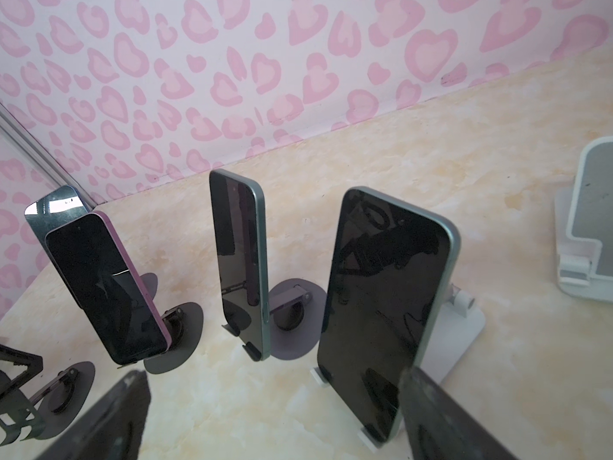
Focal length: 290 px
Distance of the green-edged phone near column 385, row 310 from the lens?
Roughly 18 centimeters from the viewpoint.
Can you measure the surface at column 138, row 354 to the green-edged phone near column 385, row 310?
Approximately 25 centimeters.
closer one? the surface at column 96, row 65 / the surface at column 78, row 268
The surface at column 78, row 268 is in front.
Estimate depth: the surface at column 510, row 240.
The surface at column 510, row 240 sits about 29 centimeters away.
